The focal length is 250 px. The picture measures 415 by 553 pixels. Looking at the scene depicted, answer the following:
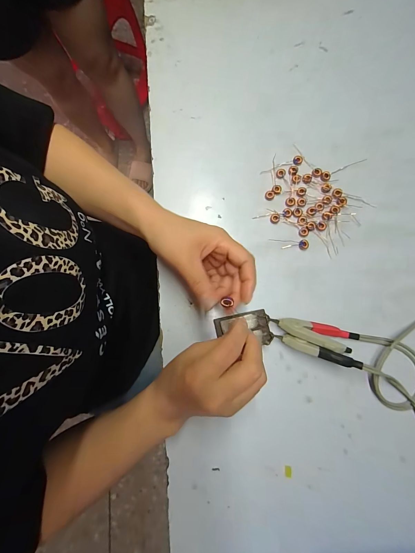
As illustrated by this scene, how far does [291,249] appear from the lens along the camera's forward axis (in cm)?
34.1

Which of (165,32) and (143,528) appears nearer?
(165,32)

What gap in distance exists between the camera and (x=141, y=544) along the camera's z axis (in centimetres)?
91.7

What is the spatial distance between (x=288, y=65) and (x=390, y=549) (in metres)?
0.647

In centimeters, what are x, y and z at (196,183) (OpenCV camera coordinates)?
(-1.7, -13.6, 35.6)

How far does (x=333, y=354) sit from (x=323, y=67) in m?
0.441

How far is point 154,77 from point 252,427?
52.4 centimetres

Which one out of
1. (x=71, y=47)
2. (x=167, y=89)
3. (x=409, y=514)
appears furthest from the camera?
(x=71, y=47)

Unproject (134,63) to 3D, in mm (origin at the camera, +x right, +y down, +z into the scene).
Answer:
(-374, -1084, 1207)

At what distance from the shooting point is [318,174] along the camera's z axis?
0.355 m

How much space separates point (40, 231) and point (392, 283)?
0.404 metres

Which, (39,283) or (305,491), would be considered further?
(305,491)

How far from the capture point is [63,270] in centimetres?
20.2

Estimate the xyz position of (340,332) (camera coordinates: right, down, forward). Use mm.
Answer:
(164, 68, 317)

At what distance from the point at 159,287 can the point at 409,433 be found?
0.348 meters

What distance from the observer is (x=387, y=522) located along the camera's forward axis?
289 millimetres

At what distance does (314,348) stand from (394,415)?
13.0cm

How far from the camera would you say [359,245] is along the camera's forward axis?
0.343 metres

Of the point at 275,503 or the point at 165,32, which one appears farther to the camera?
the point at 165,32

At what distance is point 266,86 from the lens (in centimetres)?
39.2

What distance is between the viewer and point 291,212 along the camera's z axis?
0.346 metres

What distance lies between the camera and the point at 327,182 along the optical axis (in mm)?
352

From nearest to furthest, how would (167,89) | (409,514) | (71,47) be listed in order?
(409,514)
(167,89)
(71,47)
